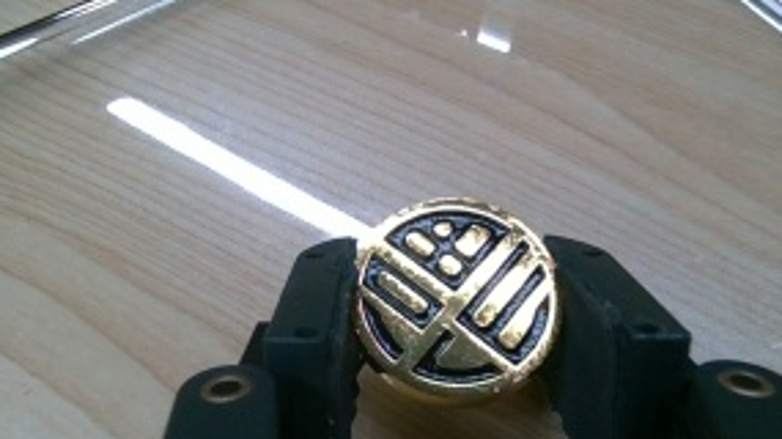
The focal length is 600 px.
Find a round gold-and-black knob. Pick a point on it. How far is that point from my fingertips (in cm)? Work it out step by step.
Where the fingertips would meet: pixel (444, 276), depth: about 11.2 cm
Round gold-and-black knob: pixel (456, 311), depth: about 8.6 cm
Ahead = object depth - fingertip depth = 8.6 - 11.2 = -2.6 cm
Right of the fingertips: about 0.0 cm
Down from the fingertips: about 0.4 cm
Straight-line distance = sqrt(ahead^2 + right^2 + down^2) = sqrt((-2.6)^2 + 0.0^2 + 0.4^2) = 2.6 cm
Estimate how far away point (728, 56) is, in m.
0.150
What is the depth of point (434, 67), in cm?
15.2
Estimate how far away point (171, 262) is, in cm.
12.9
